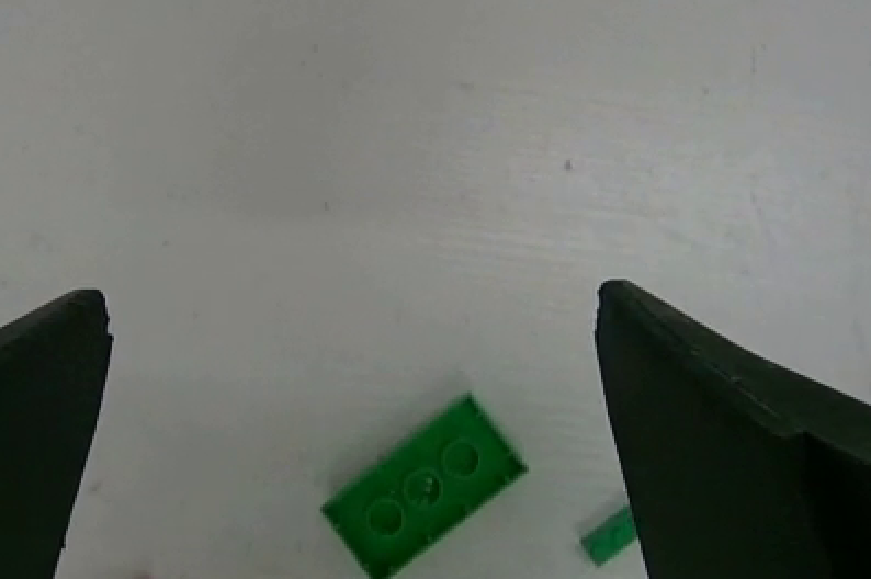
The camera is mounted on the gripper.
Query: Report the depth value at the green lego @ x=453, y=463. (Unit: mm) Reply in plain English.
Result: The distance from the camera to the green lego @ x=453, y=463 is 290 mm.
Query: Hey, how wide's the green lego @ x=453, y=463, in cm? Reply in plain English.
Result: The true width of the green lego @ x=453, y=463 is 3 cm.
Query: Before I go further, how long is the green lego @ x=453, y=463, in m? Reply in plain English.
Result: Taking its longest dimension, the green lego @ x=453, y=463 measures about 0.06 m.
